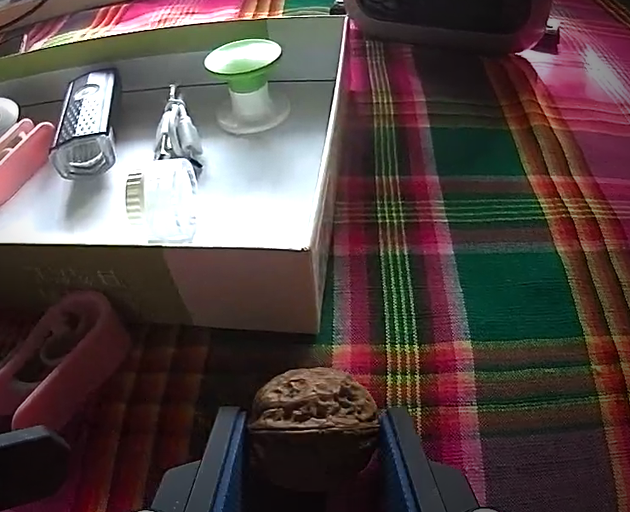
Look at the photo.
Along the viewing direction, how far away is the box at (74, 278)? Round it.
14cm.
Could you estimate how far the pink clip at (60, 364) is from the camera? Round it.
13cm.
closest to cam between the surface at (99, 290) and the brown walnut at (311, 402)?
The brown walnut at (311, 402).
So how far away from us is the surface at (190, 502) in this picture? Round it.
8cm.
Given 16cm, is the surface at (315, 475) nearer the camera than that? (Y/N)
Y.
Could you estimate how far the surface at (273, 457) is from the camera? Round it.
11cm.
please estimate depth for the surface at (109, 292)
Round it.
14cm.
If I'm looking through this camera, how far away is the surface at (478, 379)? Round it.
13cm.
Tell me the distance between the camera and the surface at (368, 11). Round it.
26cm.
